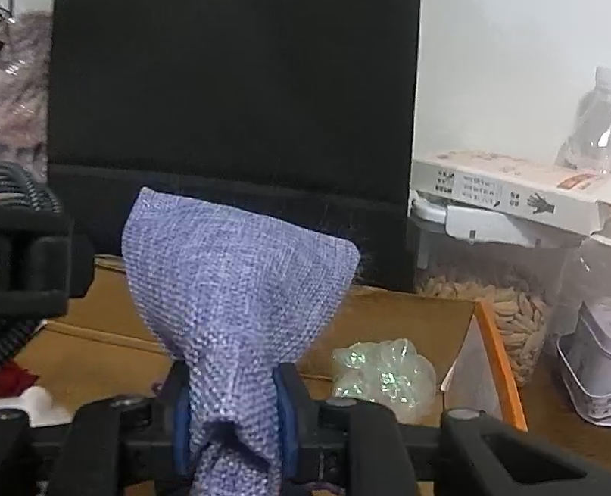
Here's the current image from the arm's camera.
Is the spot at (226, 488) nearer to the camera than the spot at (12, 182), or the other way round?

The spot at (226, 488) is in front.

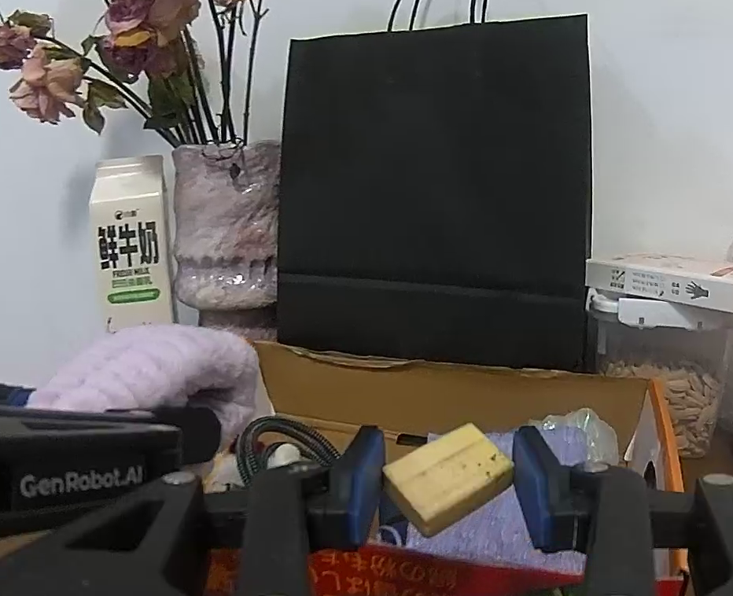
Is the spot at (148, 429) nearer to the camera than the spot at (139, 365), or the other way round?

The spot at (148, 429) is in front.

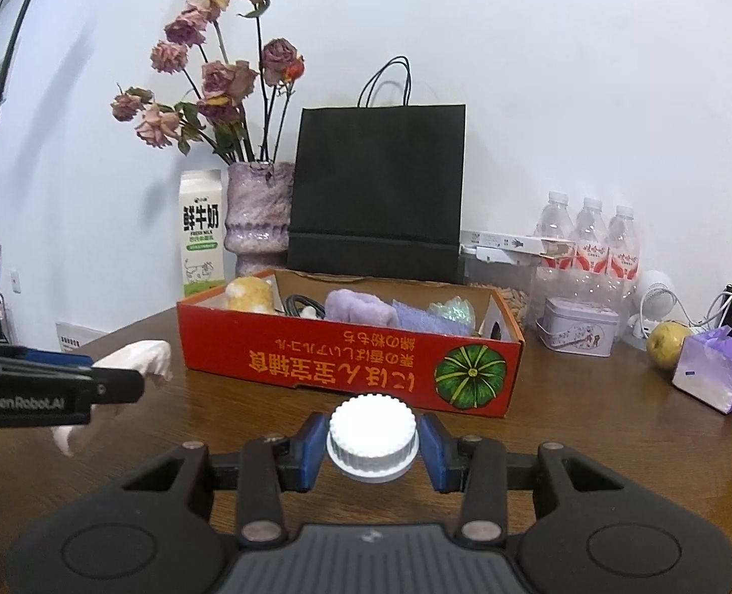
Is the spot at (146, 259) nearer to the camera than the spot at (215, 228), or the other way round?

The spot at (215, 228) is in front.

